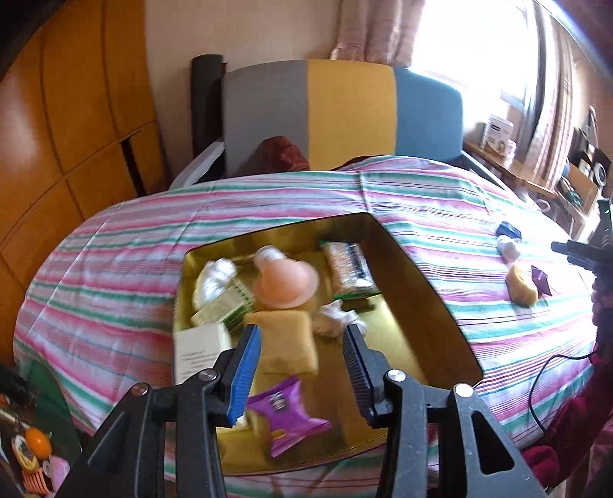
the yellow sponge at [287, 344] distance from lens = 21 cm
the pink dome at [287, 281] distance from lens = 26 cm
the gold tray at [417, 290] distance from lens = 26 cm
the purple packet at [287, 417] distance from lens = 17 cm
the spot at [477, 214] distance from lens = 45 cm
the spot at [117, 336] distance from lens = 25 cm
